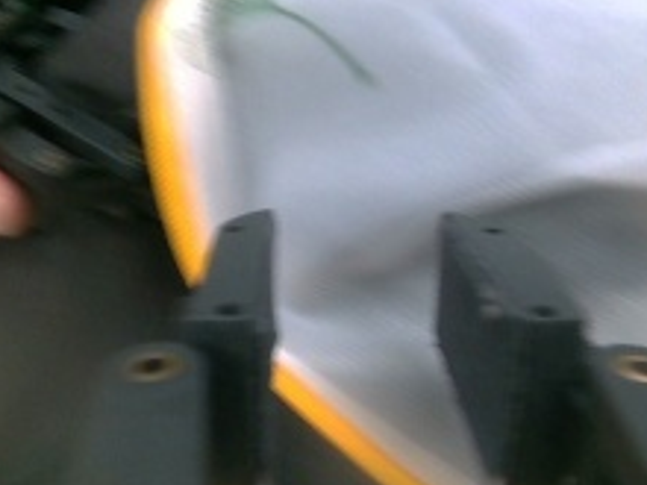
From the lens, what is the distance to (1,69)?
160mm

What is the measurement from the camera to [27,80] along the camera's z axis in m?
0.163

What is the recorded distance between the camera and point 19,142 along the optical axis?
15.9 centimetres

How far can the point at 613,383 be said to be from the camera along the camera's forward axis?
67mm

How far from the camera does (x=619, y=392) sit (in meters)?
0.065

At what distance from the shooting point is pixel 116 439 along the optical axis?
58mm

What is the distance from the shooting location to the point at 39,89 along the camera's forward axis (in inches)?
6.40

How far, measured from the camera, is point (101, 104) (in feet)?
0.582

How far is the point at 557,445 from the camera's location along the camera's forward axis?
0.245 ft
